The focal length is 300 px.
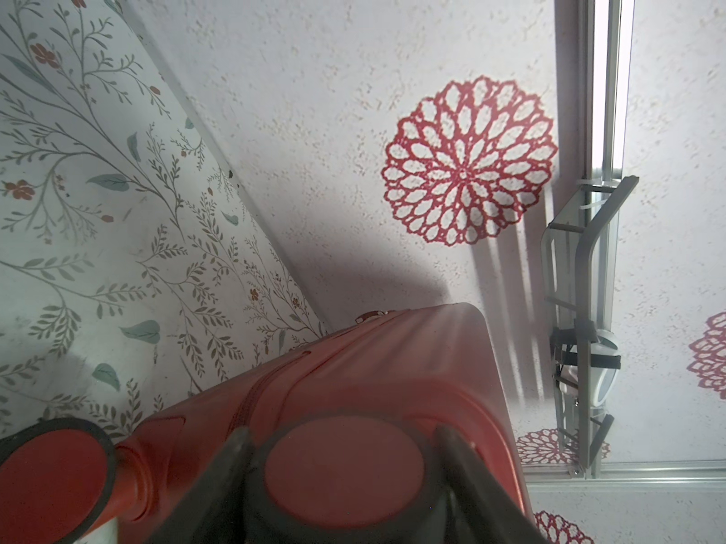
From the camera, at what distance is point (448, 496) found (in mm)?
76

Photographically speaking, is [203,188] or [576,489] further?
[576,489]

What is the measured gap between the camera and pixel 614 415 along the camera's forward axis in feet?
2.072

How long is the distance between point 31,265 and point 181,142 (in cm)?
19.0

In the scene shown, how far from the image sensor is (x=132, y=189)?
0.838 ft

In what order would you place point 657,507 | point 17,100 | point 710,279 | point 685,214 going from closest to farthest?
point 17,100 → point 685,214 → point 710,279 → point 657,507

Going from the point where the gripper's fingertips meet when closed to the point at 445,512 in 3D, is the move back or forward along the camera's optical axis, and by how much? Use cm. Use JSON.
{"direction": "back", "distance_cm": 2.3}

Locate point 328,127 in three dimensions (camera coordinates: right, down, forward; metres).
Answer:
(-0.043, -0.162, 0.360)

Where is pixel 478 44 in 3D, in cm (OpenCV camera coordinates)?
(10.8, -20.2, 29.1)

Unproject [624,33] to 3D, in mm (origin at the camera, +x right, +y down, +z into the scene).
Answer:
(223, -191, 269)

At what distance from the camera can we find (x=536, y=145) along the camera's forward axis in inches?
13.60

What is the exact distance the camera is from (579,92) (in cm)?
31.0

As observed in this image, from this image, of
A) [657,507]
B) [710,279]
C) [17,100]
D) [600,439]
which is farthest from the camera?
[657,507]

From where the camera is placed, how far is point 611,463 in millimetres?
738

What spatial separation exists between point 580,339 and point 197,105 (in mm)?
518

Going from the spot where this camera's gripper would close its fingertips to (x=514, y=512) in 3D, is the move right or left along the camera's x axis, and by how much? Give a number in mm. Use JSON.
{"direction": "right", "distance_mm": 34}

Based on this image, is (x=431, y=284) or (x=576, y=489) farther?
(x=576, y=489)

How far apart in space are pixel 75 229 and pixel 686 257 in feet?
2.158

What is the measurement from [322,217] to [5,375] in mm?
339

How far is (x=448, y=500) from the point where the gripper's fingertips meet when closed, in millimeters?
32

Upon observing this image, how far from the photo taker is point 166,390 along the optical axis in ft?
0.788

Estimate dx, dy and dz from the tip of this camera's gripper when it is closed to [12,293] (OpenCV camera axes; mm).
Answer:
(-203, -38, 75)

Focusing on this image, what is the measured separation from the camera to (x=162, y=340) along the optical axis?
248 mm

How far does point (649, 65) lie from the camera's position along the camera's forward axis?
29.2 centimetres

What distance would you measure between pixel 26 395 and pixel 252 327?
193 mm

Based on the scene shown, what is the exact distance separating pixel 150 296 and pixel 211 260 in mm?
77

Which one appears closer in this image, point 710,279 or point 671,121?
point 671,121
